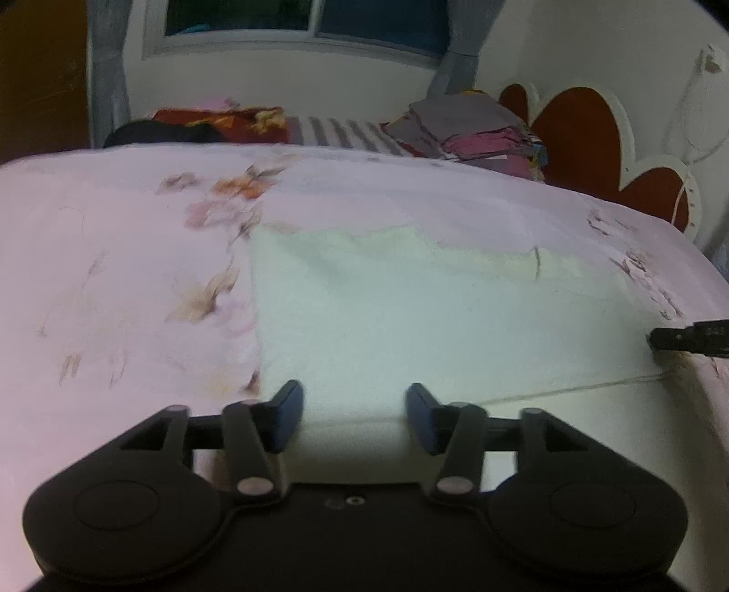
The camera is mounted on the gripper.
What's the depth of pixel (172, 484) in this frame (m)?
~0.055 m.
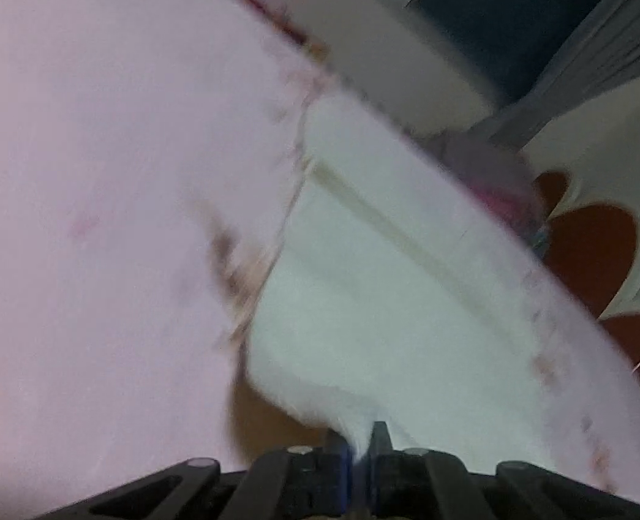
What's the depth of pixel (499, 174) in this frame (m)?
~1.812 m.
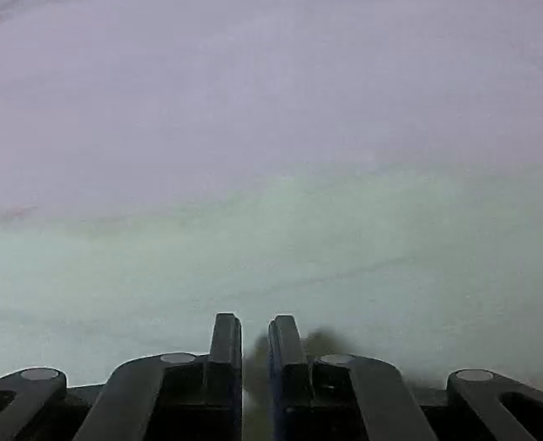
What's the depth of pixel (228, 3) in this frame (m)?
~0.318 m.
